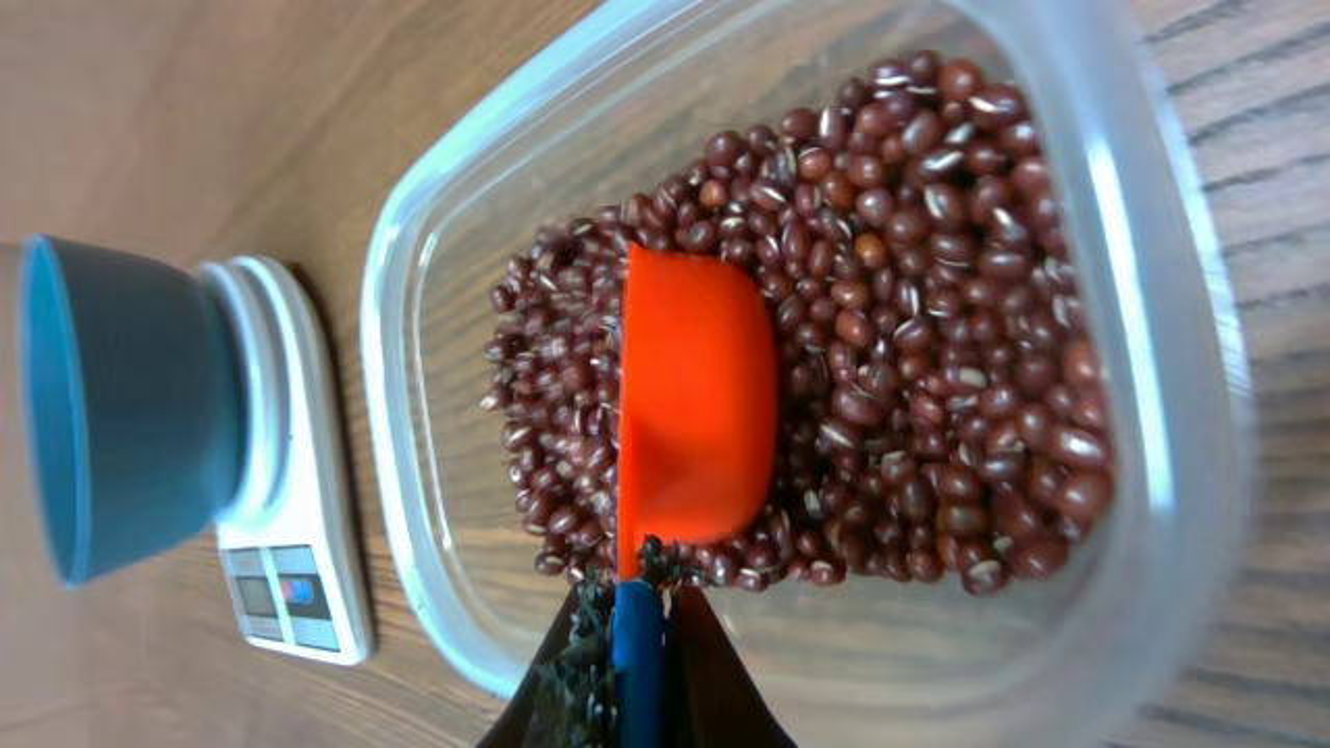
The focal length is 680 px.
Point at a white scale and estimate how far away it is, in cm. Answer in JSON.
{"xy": [283, 526], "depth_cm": 34.5}
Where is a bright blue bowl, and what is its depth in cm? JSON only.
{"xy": [127, 352], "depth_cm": 28.0}
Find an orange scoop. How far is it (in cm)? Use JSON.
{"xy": [699, 345], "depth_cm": 12.7}
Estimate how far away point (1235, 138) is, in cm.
11.4
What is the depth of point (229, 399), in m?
0.32
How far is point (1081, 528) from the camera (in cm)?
10.1
